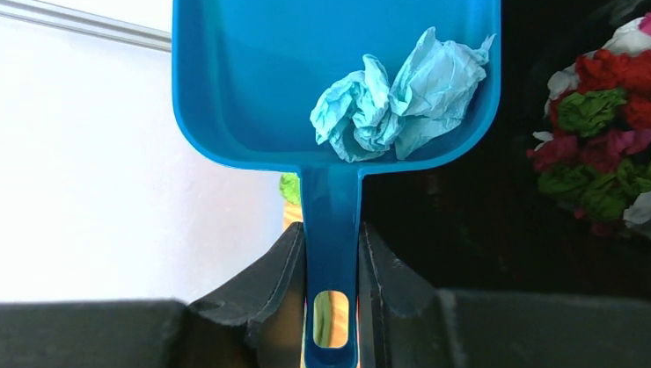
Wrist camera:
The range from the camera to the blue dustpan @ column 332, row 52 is 6.0 inches.
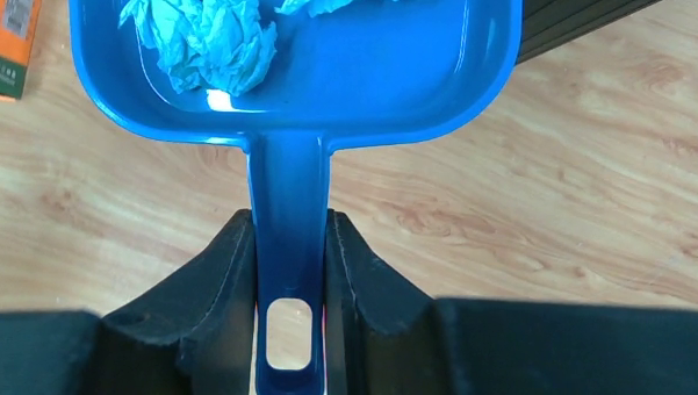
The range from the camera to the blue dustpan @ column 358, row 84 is 5.7 inches.
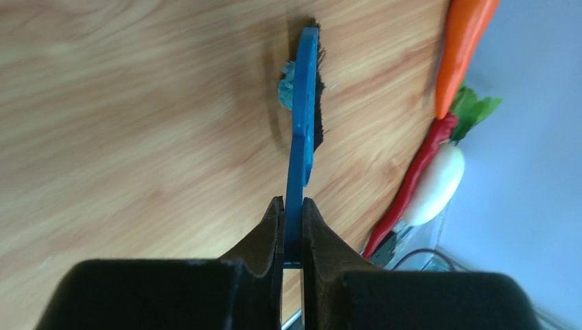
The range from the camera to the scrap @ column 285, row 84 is 8.0 inches.
